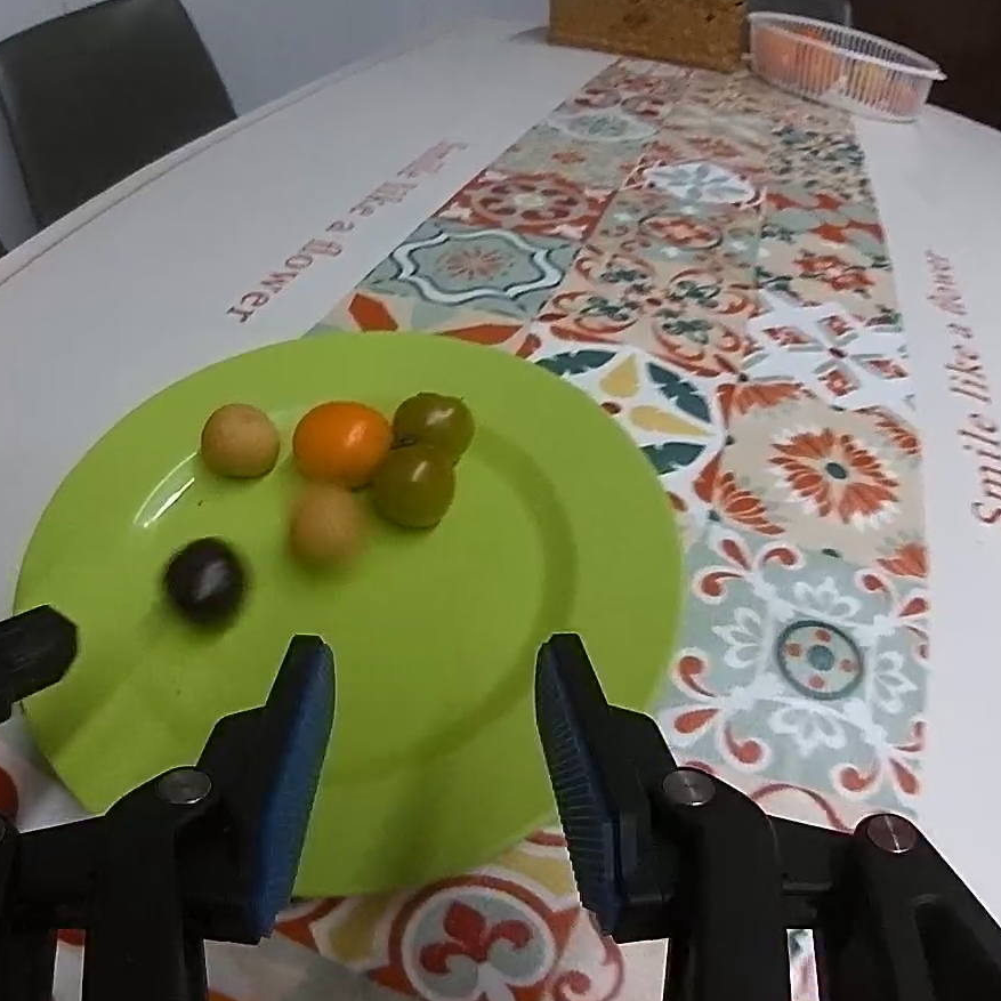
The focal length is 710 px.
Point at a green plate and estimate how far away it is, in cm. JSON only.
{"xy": [560, 535], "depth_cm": 22.6}
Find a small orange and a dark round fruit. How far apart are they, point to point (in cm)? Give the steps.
Small orange: at (339, 443), depth ≈ 23.7 cm
Dark round fruit: at (206, 576), depth ≈ 20.0 cm
Offset across the image ≈ 5.4 cm
Depth offset = 23.7 − 20.0 = 3.7 cm
Distance = √(offset across the image² + depth offset²) = √(5.4² + 3.7²) = 6.5 cm
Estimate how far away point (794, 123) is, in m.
0.582
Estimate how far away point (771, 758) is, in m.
0.175
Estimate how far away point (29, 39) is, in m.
0.736
